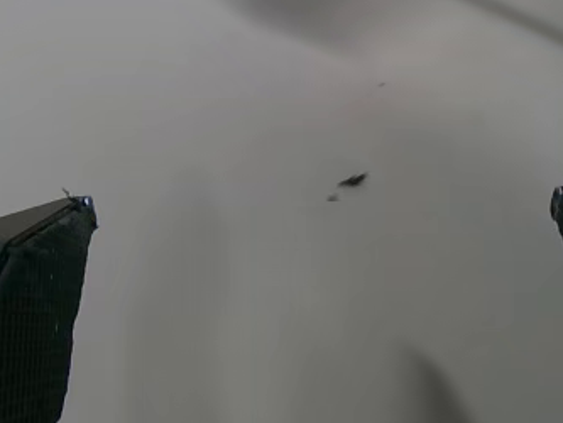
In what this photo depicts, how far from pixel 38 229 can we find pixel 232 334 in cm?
5.6

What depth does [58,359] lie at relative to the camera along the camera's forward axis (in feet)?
0.278

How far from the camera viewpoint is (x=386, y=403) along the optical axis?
4.83 inches

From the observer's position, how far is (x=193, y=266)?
0.140m

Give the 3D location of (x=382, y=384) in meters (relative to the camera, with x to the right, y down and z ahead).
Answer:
(0.019, 0.032, 0.125)

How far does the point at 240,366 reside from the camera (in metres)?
0.126

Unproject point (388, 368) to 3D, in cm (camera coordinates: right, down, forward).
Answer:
(2.0, 2.9, 12.8)

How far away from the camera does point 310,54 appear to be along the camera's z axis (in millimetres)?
193

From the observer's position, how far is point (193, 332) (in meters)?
0.129

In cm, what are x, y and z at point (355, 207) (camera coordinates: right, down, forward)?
(1.7, -0.1, 15.4)

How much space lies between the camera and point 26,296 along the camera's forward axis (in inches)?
2.93

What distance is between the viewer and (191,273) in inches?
5.45

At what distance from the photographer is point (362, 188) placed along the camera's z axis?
15.7 cm

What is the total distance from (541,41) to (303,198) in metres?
0.096
